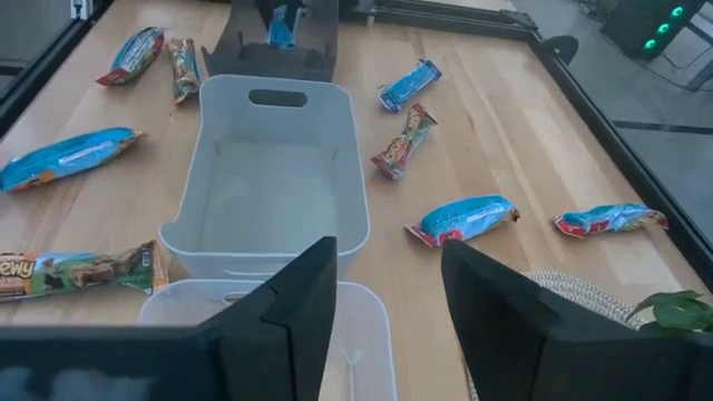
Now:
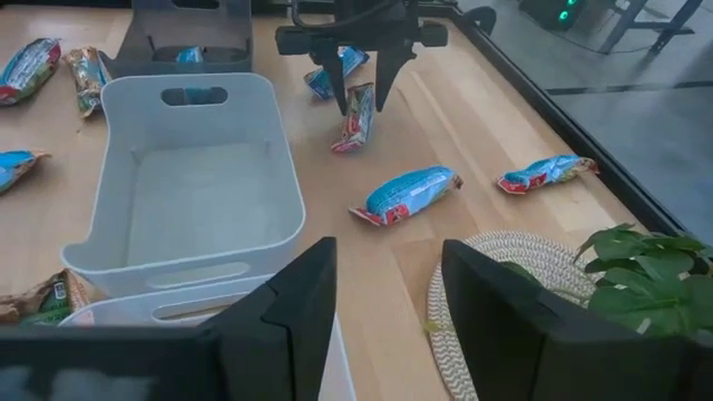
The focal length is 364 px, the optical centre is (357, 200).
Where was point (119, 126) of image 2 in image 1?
[210, 117]
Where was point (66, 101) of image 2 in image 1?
[163, 86]
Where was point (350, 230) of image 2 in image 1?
[403, 246]
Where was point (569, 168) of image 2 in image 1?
[635, 219]
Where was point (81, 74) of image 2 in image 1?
[179, 62]
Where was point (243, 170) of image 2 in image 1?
[310, 172]
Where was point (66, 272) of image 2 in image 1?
[153, 243]
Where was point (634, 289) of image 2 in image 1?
hidden
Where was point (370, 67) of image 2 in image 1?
[441, 85]
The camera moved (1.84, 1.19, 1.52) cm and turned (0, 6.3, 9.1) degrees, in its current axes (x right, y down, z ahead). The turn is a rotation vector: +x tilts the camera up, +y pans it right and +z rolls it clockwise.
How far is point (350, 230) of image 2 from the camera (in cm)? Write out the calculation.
Same point in image 1: (403, 246)
Lens distortion: small
With the camera's turn undone = (403, 246) rotated by (0, -6.3, -9.1) degrees = (370, 241)
Disparity in x = 370 - 350 = 20 px
Pixels from centre = 370 - 357 = 13 px
Depth = (focal length × move right - pixels from centre × move ahead) / disparity = (364 × 1.84 - 13 × 1.52) / 20 = (669.76 - 19.76) / 20 = 650 / 20 = 32.5 cm
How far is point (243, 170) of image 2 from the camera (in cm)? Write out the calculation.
Same point in image 1: (310, 172)
Lens distortion: small
With the camera's turn undone = (310, 172) rotated by (0, -6.3, -9.1) degrees = (265, 183)
Disparity in x = 265 - 243 = 22 px
Pixels from centre = 265 - 357 = -92 px
Depth = (focal length × move right - pixels from centre × move ahead) / disparity = (364 × 1.84 - (-92) × 1.52) / 22 = (669.76 - (-139.84)) / 22 = 809.6 / 22 = 36.8 cm
